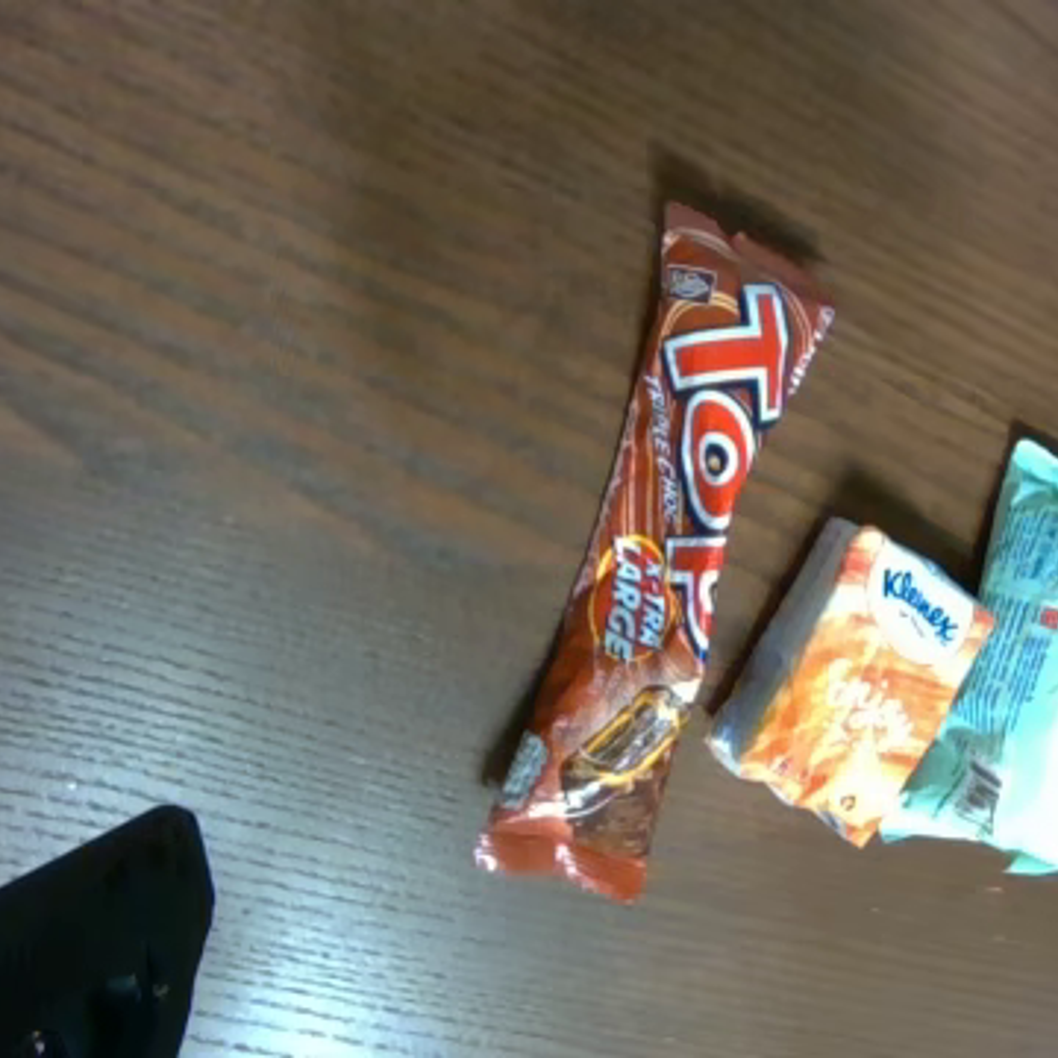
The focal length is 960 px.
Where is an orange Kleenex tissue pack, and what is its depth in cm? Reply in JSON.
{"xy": [865, 650], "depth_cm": 24.6}
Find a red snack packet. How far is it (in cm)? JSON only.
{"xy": [742, 324], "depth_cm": 22.6}
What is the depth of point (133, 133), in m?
0.212
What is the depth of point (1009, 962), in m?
0.317
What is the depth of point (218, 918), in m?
0.241
